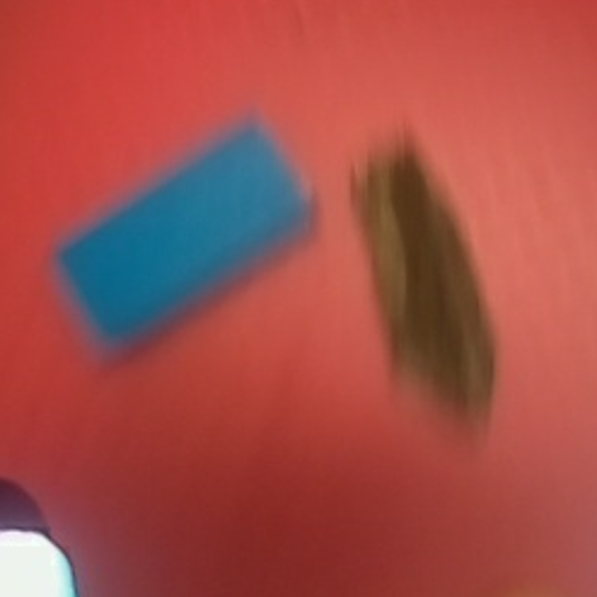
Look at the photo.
- Filling the blank in 'the wood chip near <426, 276> is to the ___ of the blue block near <189, 235>', which word makes it true, left or right?
- right
- Splitting the picture with one vertical line so the wood chip near <426, 276> and the blue block near <189, 235> land on different sides, which side gets the wood chip near <426, 276>: right or left?
- right
